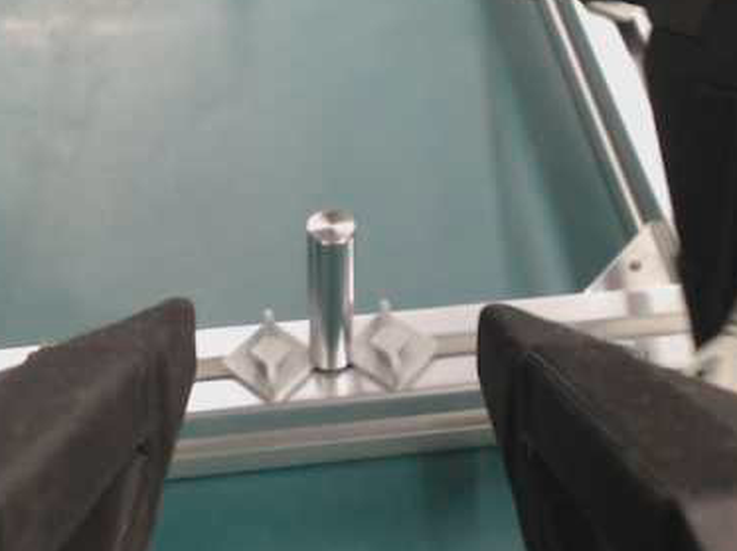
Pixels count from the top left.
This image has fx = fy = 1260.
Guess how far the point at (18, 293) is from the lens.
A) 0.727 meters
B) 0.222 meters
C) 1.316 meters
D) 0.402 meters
D
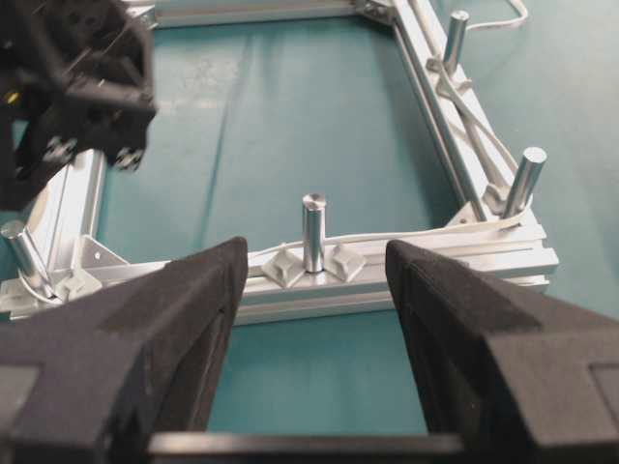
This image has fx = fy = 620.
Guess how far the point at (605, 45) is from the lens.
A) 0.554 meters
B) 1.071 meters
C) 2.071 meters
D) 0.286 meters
A
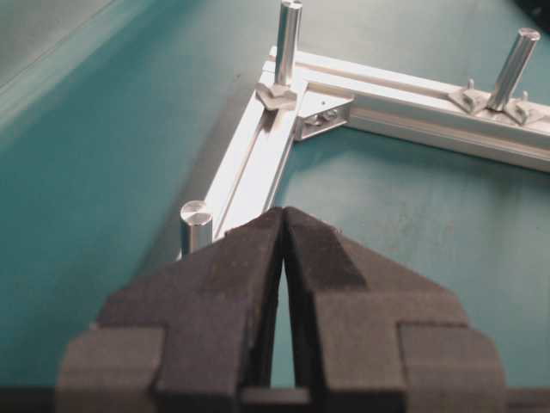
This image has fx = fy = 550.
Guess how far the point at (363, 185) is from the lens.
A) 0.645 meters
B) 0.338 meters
B
